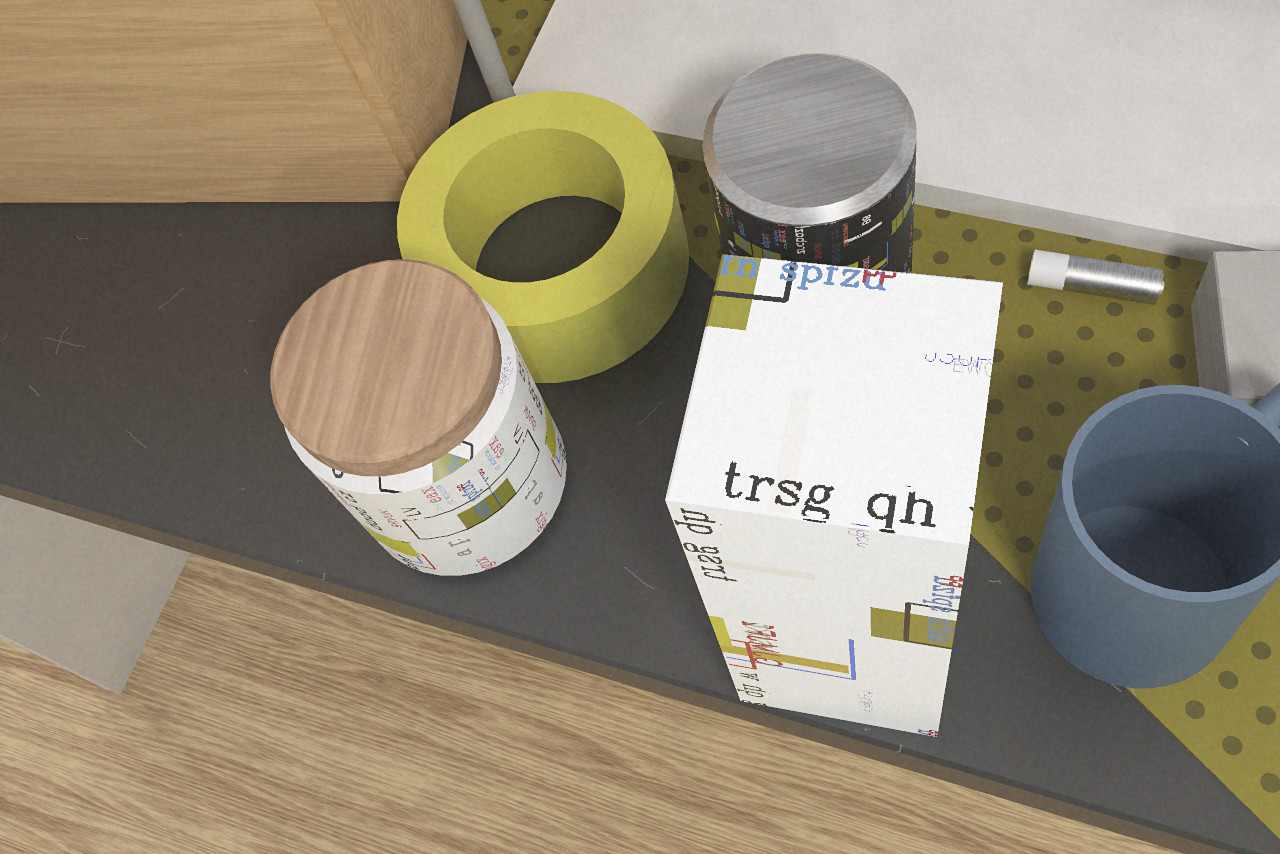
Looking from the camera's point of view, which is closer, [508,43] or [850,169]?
[850,169]

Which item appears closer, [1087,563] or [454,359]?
[1087,563]

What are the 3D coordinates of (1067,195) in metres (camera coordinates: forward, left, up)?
(0.538, -0.174, 0.094)

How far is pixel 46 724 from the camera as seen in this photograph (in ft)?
4.607

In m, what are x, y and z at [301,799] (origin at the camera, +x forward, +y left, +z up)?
(1.323, 0.338, -0.372)

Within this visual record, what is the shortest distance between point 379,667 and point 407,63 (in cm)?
91.1

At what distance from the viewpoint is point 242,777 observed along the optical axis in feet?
4.407

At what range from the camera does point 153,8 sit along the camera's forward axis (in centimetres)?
51.1

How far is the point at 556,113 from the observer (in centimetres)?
55.8

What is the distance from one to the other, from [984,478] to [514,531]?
181 millimetres

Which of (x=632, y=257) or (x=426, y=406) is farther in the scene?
(x=632, y=257)

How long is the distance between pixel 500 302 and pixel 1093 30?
284mm

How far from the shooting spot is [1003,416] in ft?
1.697

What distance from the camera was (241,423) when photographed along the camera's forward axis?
1.887 ft

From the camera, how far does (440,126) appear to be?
0.616 meters

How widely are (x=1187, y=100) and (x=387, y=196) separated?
350 mm

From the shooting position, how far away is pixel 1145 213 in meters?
0.528
